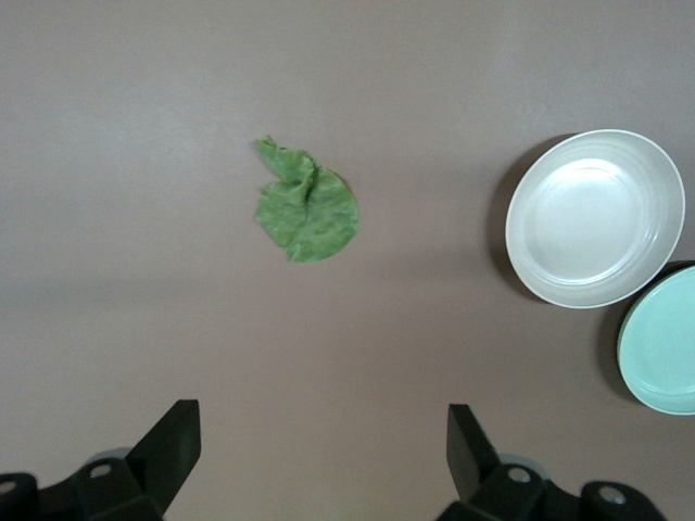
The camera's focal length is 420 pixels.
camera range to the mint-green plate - 0.516 m
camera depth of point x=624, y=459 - 0.567 m
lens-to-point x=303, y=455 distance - 0.549 m
